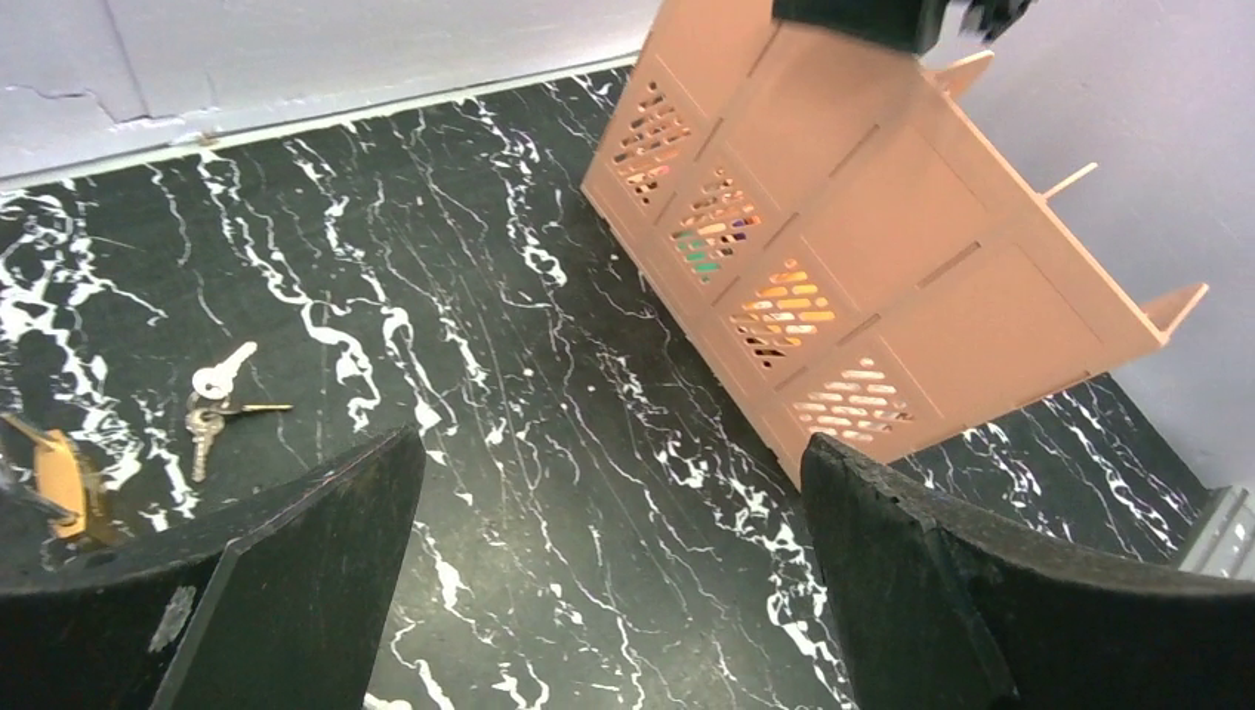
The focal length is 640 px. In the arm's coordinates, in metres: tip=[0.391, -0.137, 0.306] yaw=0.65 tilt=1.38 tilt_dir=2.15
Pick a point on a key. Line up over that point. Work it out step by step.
Key: at (206, 422)
Where the gripper would land: (449, 598)
Error right in the picture: about -0.157 m
Error up in the picture: about 0.091 m
Picture right, in the arm's axes = (cos(yaw), sin(yaw)) = (cos(0.65), sin(0.65)) = (0.796, 0.605)
Picture up, in the arm's axes = (-sin(yaw), cos(yaw)) = (-0.605, 0.796)
Move = error right * picture right + error up * picture up = -0.157 * (0.796, 0.605) + 0.091 * (-0.605, 0.796) = (-0.180, -0.023) m
Goal = tip + move = (0.391, -0.137) + (-0.180, -0.023) = (0.211, -0.160) m
Distance to move = sqrt((-0.180)^2 + (-0.023)^2) = 0.181 m
Lined up before moving (within 0.02 m)? 0.181 >= 0.02, so no
